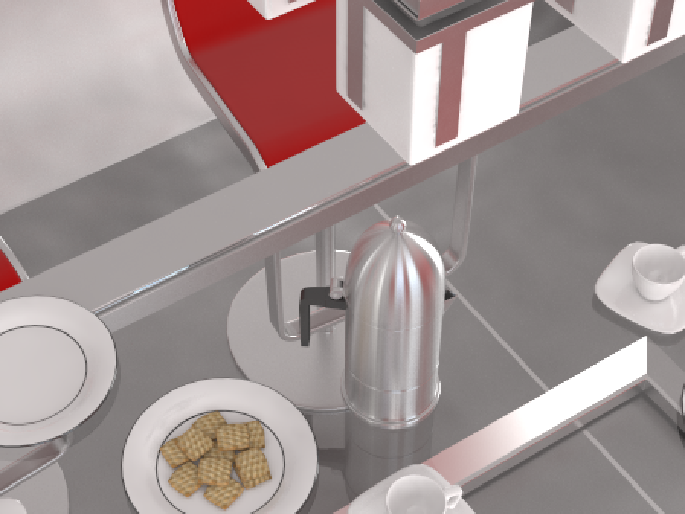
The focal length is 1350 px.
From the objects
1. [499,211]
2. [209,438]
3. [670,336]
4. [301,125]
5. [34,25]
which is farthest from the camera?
[34,25]

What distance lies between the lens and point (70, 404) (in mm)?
1537

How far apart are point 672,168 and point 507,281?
296 millimetres

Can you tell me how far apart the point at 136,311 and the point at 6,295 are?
17 cm

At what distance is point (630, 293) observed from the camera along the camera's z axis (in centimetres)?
164

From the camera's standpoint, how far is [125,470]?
4.82 ft

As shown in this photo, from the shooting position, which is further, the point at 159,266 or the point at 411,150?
the point at 159,266

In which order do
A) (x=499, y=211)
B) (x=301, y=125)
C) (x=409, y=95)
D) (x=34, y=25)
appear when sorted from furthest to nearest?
(x=34, y=25) > (x=301, y=125) > (x=499, y=211) > (x=409, y=95)

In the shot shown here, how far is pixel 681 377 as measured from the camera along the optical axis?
1.57 meters

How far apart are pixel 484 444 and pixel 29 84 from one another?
7.17ft

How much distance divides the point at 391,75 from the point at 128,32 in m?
2.66

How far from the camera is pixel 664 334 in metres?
1.61

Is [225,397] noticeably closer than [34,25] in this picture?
Yes

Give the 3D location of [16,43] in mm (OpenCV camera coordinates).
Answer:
(-857, -561, 3479)

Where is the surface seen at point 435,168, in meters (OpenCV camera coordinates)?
(0.12, -0.12, 1.79)

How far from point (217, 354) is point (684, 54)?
0.82 meters

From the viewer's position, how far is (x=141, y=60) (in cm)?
343

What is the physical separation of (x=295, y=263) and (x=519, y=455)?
0.37m

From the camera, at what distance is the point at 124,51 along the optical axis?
346 cm

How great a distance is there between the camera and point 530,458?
1503 millimetres

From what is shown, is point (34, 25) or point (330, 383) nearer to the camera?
point (330, 383)

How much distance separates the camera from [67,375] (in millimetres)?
1566

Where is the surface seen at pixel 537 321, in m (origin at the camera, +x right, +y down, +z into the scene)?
(0.23, 0.07, 1.63)
